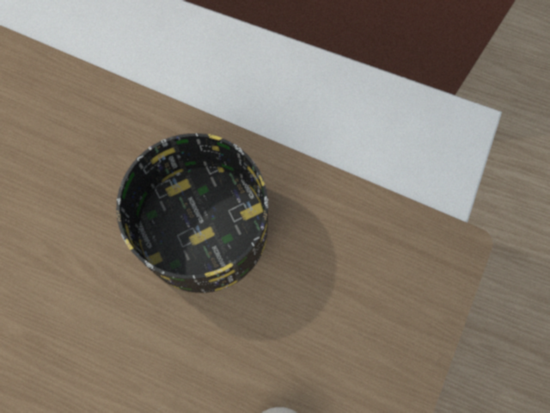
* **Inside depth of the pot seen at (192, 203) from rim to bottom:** 0.078 m
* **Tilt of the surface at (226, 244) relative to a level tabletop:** 0°
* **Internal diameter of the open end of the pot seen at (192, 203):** 0.121 m
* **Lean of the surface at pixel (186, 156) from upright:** 0°
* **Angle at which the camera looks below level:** 74°
